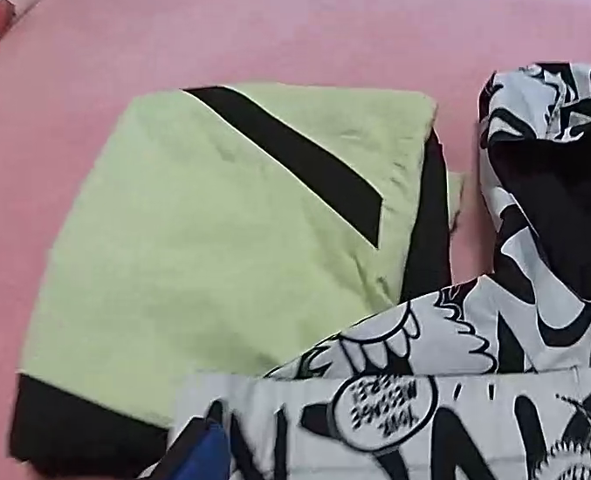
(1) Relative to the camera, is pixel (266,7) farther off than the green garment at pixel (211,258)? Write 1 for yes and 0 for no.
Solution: 1
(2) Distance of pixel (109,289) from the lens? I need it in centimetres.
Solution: 31.1 centimeters
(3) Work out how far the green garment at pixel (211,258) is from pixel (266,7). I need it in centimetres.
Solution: 48.5 centimeters
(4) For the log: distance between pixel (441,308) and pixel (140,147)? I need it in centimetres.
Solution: 25.9 centimeters
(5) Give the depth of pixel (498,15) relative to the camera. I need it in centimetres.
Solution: 57.4 centimeters
